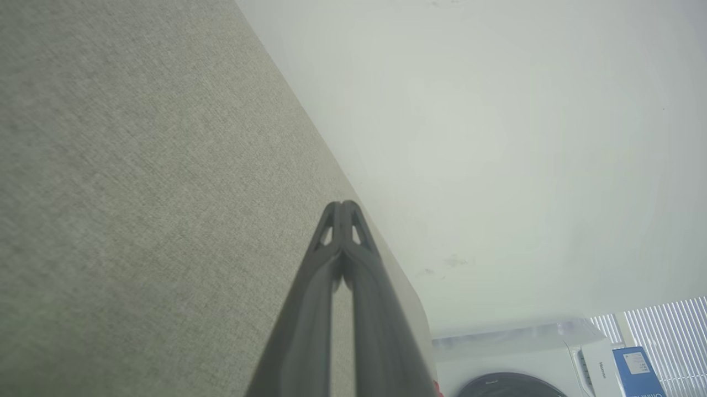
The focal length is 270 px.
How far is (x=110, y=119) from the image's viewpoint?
0.486 ft

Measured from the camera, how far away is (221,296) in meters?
0.175

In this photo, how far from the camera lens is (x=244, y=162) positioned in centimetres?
23.6

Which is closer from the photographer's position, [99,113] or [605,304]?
[99,113]

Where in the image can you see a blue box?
[636, 371]

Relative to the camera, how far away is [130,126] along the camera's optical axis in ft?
0.517

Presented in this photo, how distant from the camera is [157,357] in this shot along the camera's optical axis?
0.442ft

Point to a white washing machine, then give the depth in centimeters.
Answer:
[531, 358], 97.0 centimeters

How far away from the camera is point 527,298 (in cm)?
94.4

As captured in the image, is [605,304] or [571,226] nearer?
[571,226]

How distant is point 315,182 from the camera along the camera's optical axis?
34.0 centimetres

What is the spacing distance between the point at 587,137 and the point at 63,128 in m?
0.827

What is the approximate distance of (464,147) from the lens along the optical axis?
63.0 centimetres

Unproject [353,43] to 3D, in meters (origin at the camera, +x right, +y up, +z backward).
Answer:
(0.004, 0.280, -0.518)

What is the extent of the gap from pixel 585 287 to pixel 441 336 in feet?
1.872

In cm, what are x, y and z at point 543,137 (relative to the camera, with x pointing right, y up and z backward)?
(43.6, 11.5, -60.2)

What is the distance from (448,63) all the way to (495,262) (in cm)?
63.8

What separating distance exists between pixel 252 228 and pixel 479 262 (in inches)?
32.66
